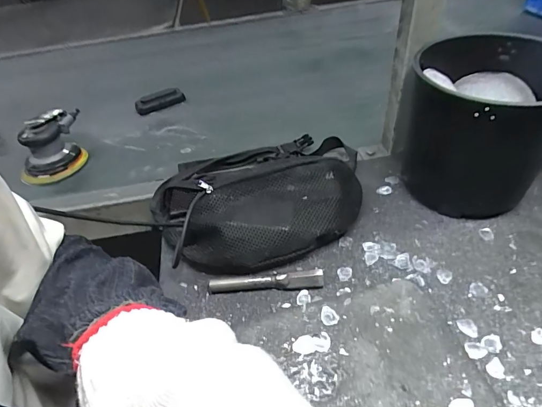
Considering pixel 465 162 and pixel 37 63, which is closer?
pixel 465 162

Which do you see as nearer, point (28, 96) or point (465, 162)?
point (465, 162)

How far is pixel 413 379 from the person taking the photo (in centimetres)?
32.7

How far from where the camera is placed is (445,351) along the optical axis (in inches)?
13.54

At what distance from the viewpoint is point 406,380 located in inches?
12.86

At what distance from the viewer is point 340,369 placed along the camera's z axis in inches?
13.32

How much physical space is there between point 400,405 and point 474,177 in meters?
0.294

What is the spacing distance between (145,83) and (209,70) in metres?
0.244

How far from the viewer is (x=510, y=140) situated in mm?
412

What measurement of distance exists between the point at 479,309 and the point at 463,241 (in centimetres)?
9.9

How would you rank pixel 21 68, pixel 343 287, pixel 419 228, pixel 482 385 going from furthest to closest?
pixel 21 68
pixel 419 228
pixel 343 287
pixel 482 385

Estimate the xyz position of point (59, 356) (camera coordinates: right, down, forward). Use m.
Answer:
(-0.142, 0.102, 0.245)

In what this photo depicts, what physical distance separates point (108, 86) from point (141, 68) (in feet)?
0.543

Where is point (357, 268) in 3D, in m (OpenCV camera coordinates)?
(0.107, 0.080, 0.460)

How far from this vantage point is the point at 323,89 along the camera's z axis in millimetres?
919

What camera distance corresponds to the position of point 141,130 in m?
0.801

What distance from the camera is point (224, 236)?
45.2 cm

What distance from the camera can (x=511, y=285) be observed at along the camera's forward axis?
42.5 centimetres

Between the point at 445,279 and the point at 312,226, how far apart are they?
0.543 feet

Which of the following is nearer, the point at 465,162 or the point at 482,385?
the point at 482,385

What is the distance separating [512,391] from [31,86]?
1.774m

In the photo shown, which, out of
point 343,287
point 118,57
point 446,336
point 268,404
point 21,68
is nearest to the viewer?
point 268,404

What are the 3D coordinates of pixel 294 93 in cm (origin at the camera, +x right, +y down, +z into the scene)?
(6.2, -29.0, 97.5)
